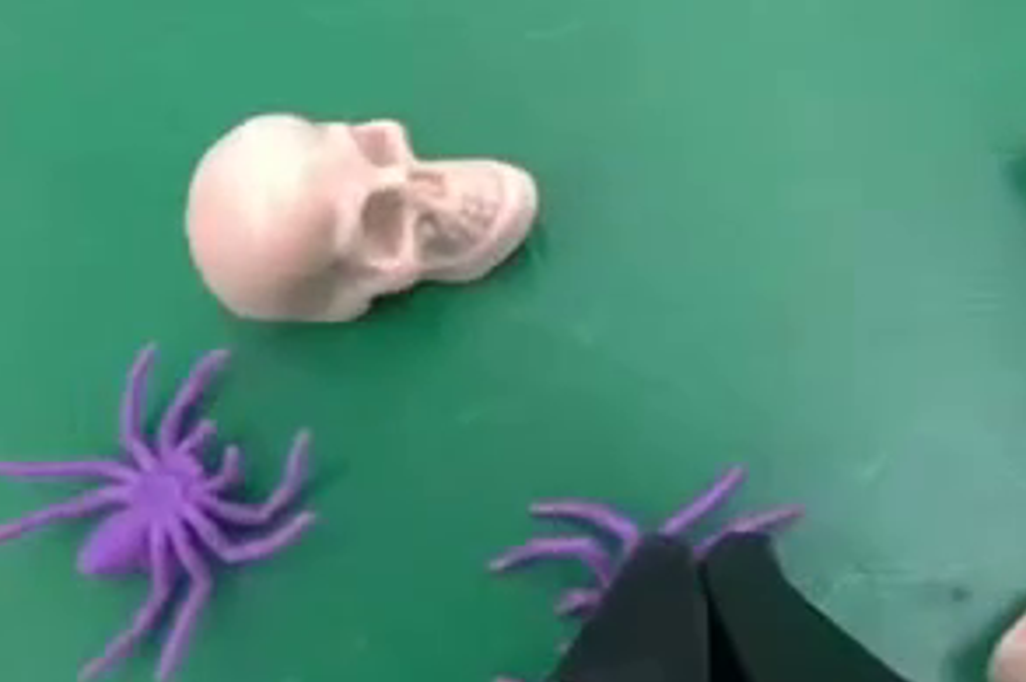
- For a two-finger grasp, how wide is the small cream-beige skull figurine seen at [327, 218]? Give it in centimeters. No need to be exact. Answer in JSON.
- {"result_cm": 2}
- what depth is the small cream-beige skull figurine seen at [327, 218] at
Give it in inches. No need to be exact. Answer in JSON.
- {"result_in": 4}
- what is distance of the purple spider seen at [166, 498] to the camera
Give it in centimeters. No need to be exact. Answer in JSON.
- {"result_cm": 11}
